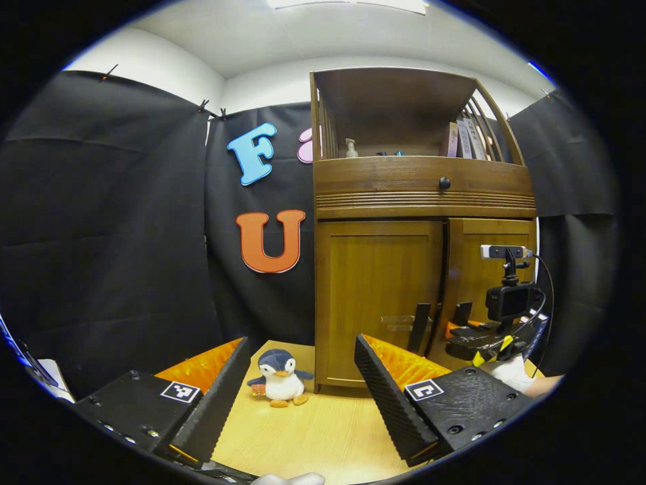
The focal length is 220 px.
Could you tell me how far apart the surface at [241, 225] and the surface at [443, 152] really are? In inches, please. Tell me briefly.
Roughly 35.3 inches.

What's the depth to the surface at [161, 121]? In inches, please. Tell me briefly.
About 20.5 inches from the camera.

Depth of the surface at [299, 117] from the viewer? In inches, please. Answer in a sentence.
Its depth is about 34.3 inches.

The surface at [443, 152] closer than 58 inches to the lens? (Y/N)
Y

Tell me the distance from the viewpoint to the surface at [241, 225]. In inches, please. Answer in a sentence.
Its depth is about 35.8 inches.

